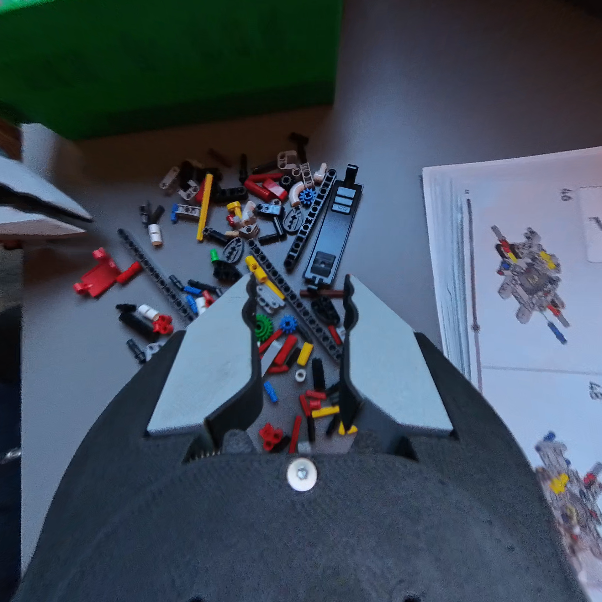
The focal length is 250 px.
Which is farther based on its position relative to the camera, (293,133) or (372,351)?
(293,133)

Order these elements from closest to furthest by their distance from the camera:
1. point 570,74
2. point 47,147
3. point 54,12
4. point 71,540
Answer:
point 71,540
point 54,12
point 570,74
point 47,147

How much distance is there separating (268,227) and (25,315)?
242mm

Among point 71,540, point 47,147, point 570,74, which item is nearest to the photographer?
point 71,540

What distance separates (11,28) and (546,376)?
391 millimetres

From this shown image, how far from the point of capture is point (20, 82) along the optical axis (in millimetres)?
187

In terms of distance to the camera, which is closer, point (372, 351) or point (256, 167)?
point (372, 351)

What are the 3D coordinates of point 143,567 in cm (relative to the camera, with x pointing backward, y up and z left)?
(-3.9, -4.1, 2.4)

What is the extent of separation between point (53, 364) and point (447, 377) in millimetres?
304

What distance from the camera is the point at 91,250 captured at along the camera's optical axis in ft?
0.765

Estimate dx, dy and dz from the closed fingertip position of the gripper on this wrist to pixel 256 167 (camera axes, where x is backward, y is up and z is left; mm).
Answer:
(-61, 99, 37)

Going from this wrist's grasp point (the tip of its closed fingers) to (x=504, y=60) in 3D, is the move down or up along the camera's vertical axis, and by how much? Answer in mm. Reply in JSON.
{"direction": "up", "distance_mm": 177}

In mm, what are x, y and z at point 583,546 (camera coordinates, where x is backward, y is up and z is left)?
(-141, -137, -158)

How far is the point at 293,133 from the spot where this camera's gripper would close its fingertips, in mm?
140

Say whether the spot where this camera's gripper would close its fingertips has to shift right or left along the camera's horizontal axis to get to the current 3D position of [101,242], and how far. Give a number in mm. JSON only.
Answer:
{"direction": "left", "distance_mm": 183}

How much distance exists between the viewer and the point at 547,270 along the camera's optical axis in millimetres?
173

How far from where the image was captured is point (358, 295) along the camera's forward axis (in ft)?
0.372

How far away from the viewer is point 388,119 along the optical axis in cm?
20.8

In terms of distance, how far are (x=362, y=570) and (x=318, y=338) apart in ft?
0.511

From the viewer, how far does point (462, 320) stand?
0.177 m

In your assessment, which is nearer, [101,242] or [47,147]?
[101,242]

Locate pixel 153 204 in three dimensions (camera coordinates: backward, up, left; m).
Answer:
(-0.230, 0.088, 0.135)

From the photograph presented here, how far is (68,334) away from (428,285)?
30.8cm

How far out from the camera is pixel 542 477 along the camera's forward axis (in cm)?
15.2

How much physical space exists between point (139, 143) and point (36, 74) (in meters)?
0.071

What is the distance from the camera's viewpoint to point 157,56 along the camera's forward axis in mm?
171

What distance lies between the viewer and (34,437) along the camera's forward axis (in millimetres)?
218
